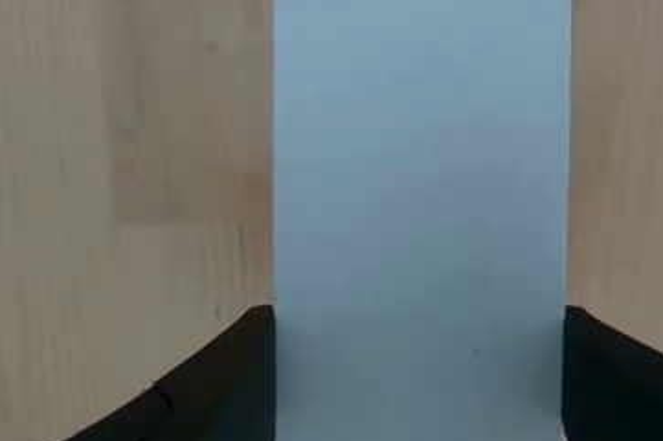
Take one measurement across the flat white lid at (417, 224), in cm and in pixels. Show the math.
True span ≈ 4.6 cm
Edge pixels: (274, 224), (566, 224)
Apparent span = 566 − 274 = 292 px
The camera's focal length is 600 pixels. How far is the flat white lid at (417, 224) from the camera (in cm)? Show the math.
Distance = focal length × true span ÷ apparent span = 600 × 4.6 ÷ 292 = 9.5 cm
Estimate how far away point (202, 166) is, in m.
0.17
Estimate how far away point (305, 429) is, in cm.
9.7
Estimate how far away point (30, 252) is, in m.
0.18
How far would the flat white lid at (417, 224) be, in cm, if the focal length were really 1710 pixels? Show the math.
Distance = focal length × true span ÷ apparent span = 1710 × 4.6 ÷ 292 = 26.9 cm
